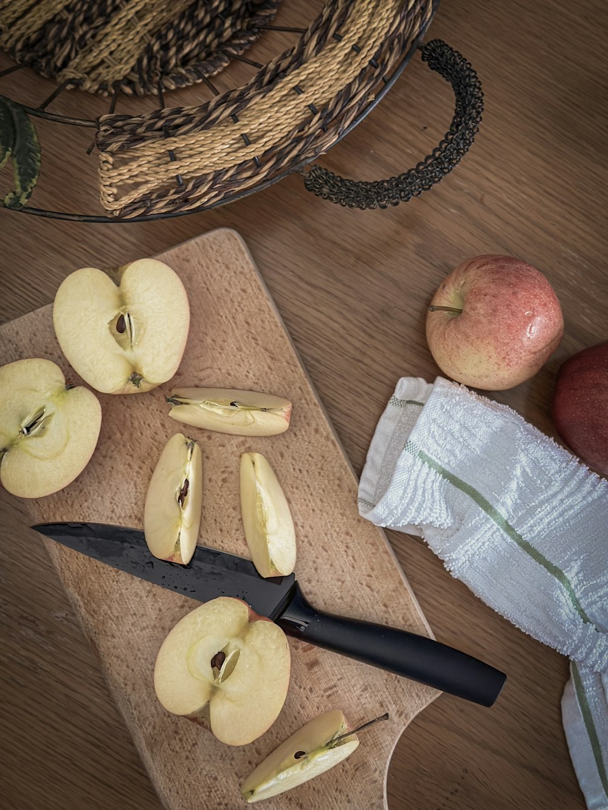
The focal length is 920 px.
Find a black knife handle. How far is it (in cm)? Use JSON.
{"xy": [394, 652], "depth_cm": 47.2}
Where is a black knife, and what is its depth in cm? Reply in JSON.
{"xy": [284, 607], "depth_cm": 48.1}
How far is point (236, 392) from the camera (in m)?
0.495
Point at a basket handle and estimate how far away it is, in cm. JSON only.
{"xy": [432, 161], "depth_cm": 46.7}
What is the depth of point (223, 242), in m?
0.507
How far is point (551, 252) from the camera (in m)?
0.512
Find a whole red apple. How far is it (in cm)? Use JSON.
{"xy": [493, 322], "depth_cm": 46.6}
